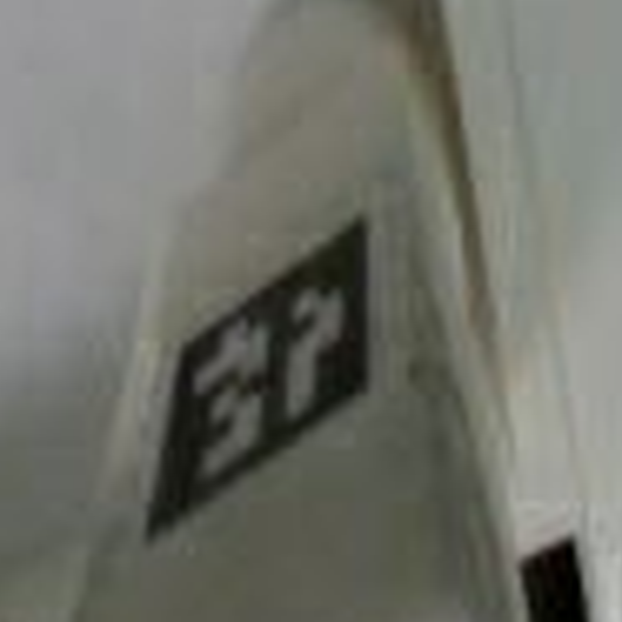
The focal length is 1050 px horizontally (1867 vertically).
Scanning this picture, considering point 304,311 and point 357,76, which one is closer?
point 304,311

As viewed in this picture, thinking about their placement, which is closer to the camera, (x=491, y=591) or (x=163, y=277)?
(x=491, y=591)

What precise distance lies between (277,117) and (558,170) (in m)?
0.038

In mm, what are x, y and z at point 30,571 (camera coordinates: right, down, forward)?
(-44, 23, 171)

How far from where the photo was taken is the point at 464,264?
0.132 metres

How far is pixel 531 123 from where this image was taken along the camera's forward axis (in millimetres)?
123

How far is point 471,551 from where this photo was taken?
0.234ft

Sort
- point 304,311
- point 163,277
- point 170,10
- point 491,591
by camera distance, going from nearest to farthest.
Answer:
point 491,591 → point 304,311 → point 163,277 → point 170,10

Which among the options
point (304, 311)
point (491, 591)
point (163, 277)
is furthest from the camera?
point (163, 277)

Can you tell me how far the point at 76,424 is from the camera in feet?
0.541

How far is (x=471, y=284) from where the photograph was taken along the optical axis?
0.133 meters

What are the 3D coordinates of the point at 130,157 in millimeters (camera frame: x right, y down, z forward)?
(-26, -13, 155)

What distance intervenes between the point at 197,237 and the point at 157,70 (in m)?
0.032

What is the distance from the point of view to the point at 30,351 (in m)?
0.162

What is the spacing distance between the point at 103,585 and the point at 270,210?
0.121ft

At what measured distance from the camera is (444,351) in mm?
87

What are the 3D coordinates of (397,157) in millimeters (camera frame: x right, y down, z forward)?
(9, -9, 108)

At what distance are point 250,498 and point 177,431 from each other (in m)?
0.016

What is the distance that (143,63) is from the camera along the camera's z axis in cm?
15.1

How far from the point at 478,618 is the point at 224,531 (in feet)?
0.077

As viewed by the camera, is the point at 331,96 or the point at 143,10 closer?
the point at 331,96

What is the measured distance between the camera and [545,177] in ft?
0.410

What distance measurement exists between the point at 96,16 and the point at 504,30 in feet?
0.198
